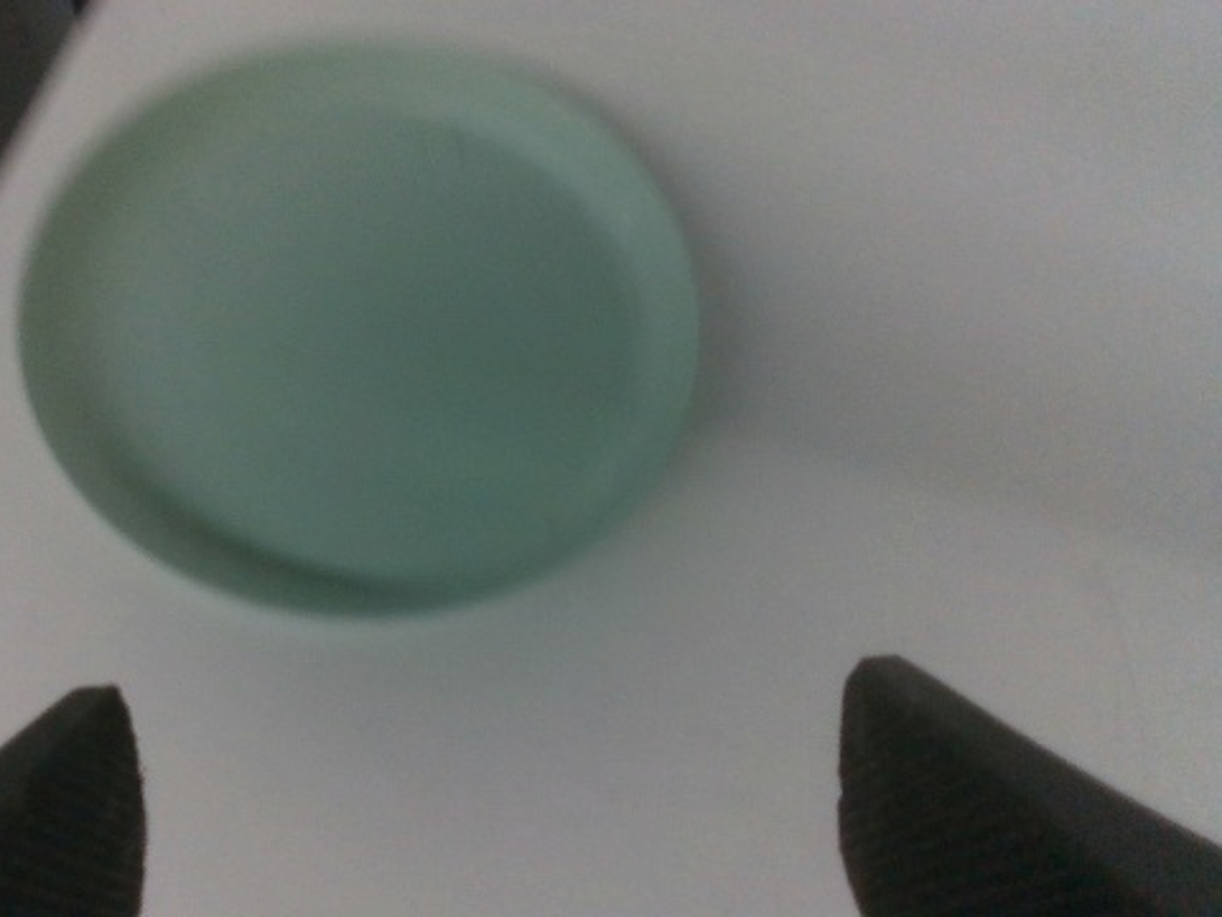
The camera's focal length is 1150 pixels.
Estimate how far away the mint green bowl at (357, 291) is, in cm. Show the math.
Real span ≈ 19.1 cm
Edge pixels: (21, 327), (696, 327)
Span in the image = 696 − 21 = 675 px
Distance from the camera = focal length × real span / span in the image = 1150 × 19.1 / 675 = 32.5 cm
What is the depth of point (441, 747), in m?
0.293
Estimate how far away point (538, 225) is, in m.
0.359
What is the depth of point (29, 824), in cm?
9.1
